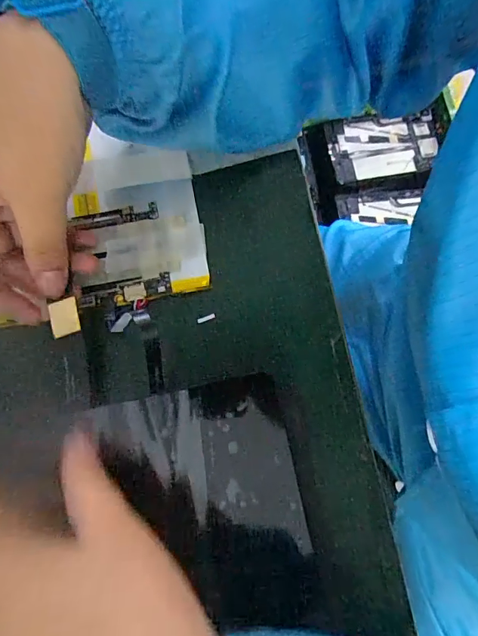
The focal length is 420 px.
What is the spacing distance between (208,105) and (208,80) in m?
0.012

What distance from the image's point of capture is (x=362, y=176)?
868 millimetres

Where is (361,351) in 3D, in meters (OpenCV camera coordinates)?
(0.117, 0.032, 0.401)

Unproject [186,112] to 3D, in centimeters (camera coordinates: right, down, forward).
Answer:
(-2.6, -10.3, 20.6)

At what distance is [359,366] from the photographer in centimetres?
40.1

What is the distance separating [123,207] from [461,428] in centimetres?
21.6

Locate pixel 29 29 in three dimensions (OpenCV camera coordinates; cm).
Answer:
(-8.0, -11.0, 15.6)

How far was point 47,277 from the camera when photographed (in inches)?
7.85

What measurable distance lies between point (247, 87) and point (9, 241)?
5.74 inches

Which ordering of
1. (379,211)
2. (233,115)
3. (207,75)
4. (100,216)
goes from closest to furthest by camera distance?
(207,75), (233,115), (100,216), (379,211)

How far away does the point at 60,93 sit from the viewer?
170mm

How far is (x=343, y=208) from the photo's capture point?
0.837m

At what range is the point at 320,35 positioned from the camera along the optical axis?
23.1cm

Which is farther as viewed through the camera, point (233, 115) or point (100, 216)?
point (100, 216)

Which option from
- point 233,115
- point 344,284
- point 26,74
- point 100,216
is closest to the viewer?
point 26,74

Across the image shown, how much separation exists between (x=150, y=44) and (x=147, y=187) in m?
0.086

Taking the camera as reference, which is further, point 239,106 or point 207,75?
point 239,106

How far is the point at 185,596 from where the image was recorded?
0.138 m

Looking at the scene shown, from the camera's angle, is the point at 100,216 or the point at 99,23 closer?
the point at 99,23

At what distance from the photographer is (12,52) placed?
6.16 inches

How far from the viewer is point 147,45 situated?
0.585 ft

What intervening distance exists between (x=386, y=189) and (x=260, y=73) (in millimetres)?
707

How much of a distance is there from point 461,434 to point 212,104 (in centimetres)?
19.4
